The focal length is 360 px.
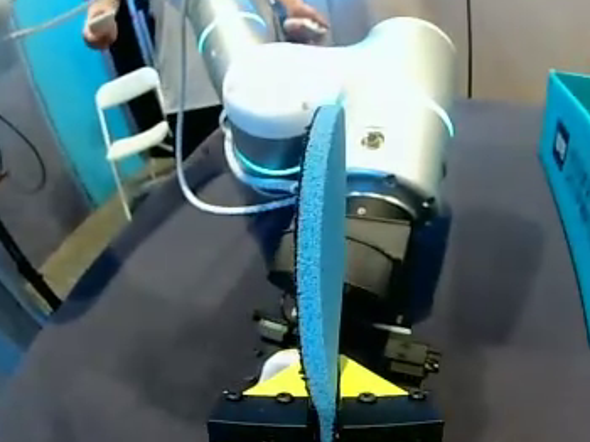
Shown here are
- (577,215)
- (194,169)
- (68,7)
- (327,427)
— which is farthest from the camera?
(68,7)

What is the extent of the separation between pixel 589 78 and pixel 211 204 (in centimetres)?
61.4

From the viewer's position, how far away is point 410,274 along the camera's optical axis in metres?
0.35

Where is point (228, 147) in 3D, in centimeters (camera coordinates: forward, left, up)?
(41.3, 8.0, 8.7)

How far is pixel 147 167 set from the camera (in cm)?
248.1

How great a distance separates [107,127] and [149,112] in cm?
43.3

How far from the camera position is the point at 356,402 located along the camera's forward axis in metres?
0.08

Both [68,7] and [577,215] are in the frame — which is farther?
[68,7]

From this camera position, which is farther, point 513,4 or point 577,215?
point 513,4

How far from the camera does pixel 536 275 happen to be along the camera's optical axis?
0.30 meters

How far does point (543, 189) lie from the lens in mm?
400

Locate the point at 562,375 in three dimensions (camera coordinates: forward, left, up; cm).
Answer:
(21.8, -22.5, -13.2)

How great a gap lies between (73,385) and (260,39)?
47.4 centimetres

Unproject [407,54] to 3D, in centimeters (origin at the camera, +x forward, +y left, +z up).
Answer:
(26.3, -9.1, 14.0)

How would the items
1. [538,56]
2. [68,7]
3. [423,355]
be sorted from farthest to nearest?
[68,7], [538,56], [423,355]

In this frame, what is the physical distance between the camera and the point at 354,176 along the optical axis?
9.34 inches

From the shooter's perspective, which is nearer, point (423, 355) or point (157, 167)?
point (423, 355)

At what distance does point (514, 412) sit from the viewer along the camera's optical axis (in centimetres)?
21.1

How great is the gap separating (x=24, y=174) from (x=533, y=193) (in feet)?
8.08

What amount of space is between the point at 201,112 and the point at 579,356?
1016 mm

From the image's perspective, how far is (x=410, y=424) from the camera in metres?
0.07

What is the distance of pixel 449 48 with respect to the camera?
28.1 cm

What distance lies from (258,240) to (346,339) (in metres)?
0.25
